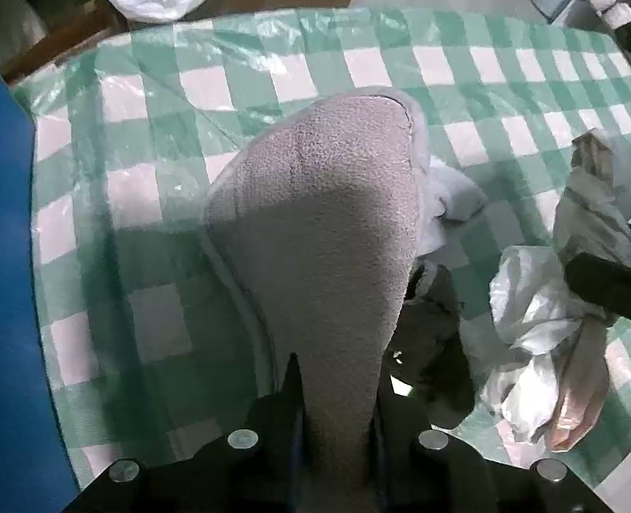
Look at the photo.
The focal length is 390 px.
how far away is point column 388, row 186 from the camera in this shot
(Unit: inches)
4.3 in.
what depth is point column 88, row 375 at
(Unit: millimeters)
170 mm.
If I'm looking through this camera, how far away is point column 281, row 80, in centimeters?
24.0 cm.
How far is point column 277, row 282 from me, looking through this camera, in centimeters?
11.0 cm.
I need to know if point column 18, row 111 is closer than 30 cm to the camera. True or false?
True.
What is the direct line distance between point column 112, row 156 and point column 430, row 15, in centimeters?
26.3 cm.
